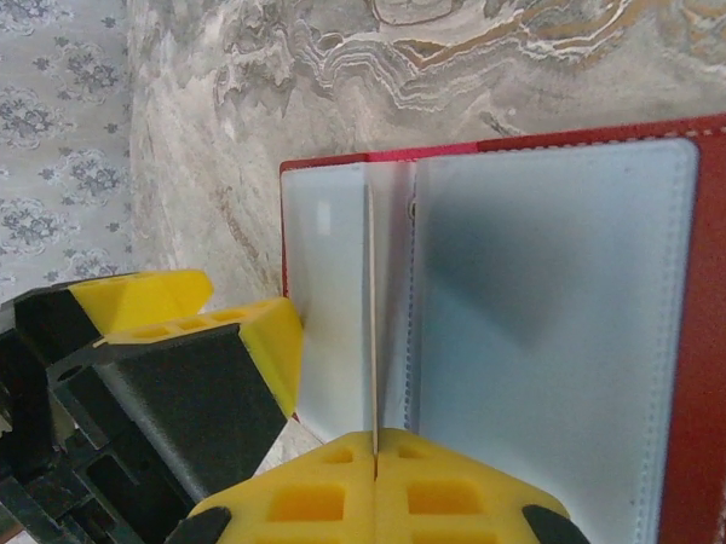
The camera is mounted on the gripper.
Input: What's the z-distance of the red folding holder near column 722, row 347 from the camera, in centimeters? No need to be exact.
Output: It's roughly 7 cm from the lens.
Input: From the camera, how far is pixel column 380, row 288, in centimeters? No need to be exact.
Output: It's 14 cm away.
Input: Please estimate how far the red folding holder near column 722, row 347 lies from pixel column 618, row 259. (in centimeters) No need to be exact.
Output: Straight line: 2 cm.
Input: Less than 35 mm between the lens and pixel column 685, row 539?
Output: No.
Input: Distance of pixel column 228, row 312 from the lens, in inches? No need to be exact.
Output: Looks like 6 in.
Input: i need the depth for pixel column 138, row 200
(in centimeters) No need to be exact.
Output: It's 49 cm away.
